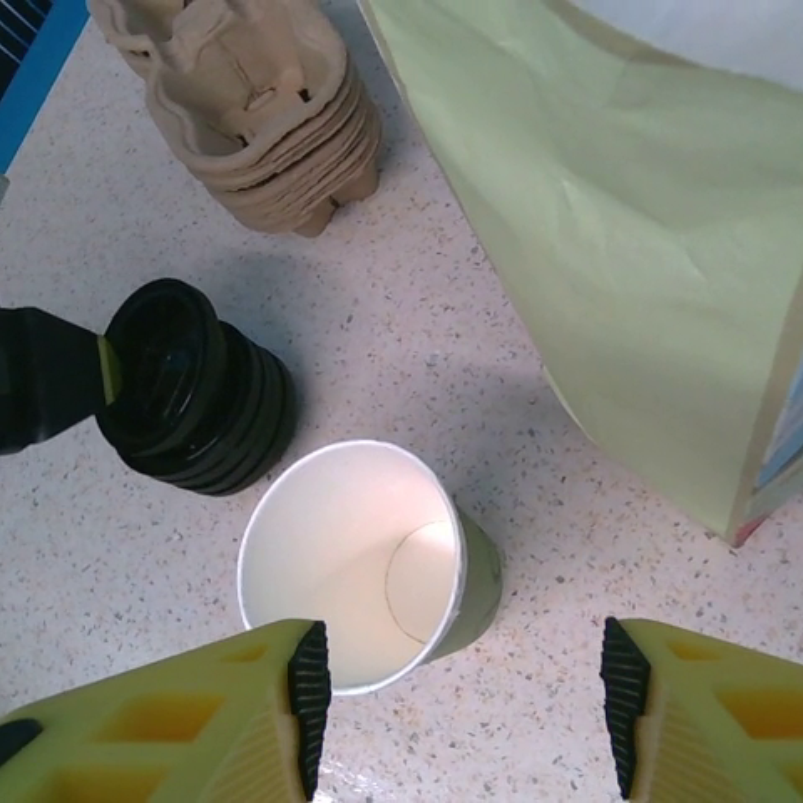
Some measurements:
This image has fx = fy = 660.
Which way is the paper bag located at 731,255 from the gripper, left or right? Right
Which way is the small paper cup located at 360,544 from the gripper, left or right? Left
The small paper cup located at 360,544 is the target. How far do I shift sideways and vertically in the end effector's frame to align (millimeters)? Left: 46 millimeters and down: 122 millimeters
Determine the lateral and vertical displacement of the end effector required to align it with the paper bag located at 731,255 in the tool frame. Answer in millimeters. Right: 39 millimeters and up: 50 millimeters
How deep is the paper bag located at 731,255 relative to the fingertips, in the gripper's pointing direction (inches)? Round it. 1 inch
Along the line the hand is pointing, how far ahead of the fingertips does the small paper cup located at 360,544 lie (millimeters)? 181 millimeters
